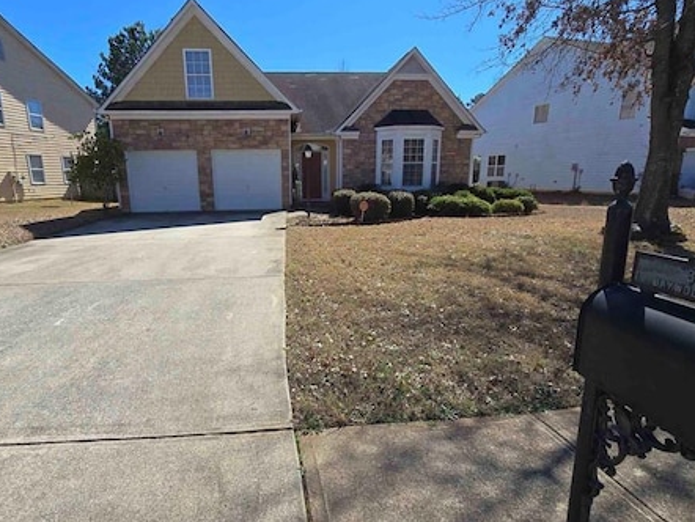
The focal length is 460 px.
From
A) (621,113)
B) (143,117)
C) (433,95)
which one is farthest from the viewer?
(621,113)

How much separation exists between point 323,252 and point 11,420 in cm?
650

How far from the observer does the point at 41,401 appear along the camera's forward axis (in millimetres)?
3315

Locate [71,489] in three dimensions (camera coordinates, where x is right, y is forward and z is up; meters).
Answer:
(-1.54, 2.41, -1.27)

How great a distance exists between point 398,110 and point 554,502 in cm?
1745

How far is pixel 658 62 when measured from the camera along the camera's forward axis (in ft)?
32.5

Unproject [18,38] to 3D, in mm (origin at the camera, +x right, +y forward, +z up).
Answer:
(-16771, 22263, 11300)

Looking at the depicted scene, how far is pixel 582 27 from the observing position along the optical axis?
9282 millimetres

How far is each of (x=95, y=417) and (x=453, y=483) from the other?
2.46 meters

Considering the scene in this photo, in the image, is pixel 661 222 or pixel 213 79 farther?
pixel 213 79

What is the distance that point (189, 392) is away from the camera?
3535mm

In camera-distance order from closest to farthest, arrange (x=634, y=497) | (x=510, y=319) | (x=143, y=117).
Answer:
1. (x=634, y=497)
2. (x=510, y=319)
3. (x=143, y=117)

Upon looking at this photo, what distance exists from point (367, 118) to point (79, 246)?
38.9 feet

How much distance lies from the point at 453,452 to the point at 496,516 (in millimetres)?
554

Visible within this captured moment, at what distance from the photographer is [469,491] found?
251 centimetres

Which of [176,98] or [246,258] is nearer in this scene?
[246,258]

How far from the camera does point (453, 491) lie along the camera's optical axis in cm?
250

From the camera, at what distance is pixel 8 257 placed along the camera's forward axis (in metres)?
8.61

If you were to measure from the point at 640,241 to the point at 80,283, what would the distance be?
1068 centimetres

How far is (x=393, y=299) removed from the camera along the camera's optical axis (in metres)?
5.92

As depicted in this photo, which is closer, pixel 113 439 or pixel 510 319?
pixel 113 439

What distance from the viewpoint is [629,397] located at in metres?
1.28

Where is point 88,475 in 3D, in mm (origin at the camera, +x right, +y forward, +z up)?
(-1513, 2536, -1253)
